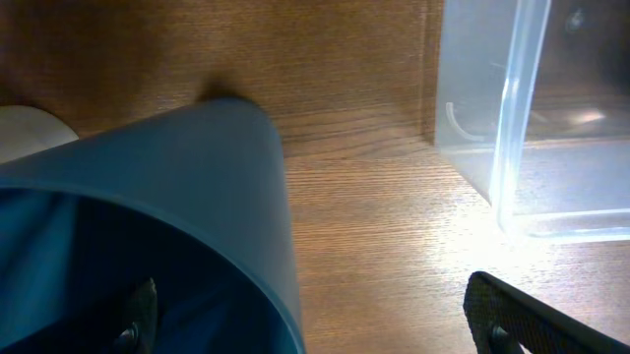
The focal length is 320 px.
<question>What's the camera depth reading for the container at (569, 88)?
A: 115 mm B: 216 mm C: 62 mm D: 405 mm</question>
<answer>B</answer>
<question>Would you need to slide right to line up with the container at (569, 88)?
A: No B: Yes</question>
<answer>B</answer>
<question>by how far is the container at (569, 88) above or below the gripper axis in the wrist cam image
A: 32 mm up B: 32 mm down</question>
<answer>A</answer>
